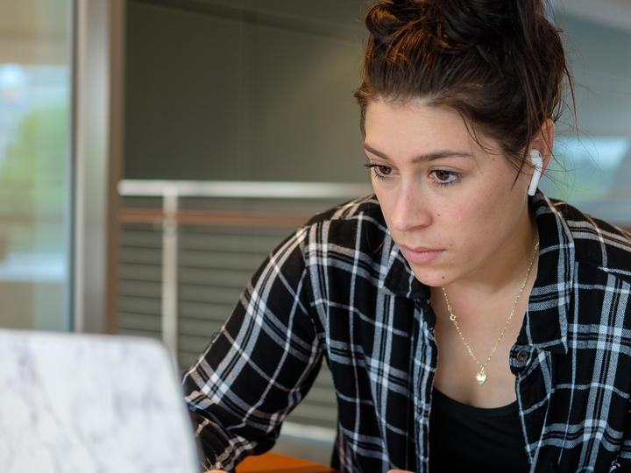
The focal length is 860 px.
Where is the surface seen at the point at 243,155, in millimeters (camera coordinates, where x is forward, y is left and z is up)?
(3351, 281, 315)

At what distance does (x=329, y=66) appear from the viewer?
277cm

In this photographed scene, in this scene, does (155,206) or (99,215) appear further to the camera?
(155,206)

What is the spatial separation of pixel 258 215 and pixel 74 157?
114cm

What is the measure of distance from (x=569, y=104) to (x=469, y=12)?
28cm

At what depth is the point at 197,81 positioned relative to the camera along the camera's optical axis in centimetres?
355

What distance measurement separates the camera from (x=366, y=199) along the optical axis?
4.16 feet

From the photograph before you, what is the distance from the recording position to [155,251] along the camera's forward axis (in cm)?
423

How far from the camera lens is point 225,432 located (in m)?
1.10

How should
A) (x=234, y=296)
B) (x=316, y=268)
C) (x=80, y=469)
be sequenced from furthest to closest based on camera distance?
(x=234, y=296) → (x=316, y=268) → (x=80, y=469)

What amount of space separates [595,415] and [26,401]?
2.62 feet

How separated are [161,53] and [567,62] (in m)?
2.84

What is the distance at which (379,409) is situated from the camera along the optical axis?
1158 mm

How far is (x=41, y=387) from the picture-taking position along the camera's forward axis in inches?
17.8

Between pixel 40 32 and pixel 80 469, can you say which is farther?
pixel 40 32

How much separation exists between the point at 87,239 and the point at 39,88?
1.40ft

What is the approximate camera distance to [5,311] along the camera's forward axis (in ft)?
7.22

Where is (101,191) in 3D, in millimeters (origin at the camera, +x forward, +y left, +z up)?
(2398, 596, 125)

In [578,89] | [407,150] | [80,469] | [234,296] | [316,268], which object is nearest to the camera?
[80,469]

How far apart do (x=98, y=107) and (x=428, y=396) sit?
5.18ft

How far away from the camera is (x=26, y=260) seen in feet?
7.43

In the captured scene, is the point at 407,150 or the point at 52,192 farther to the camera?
the point at 52,192

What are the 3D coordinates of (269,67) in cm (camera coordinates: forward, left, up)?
(314, 17, 62)
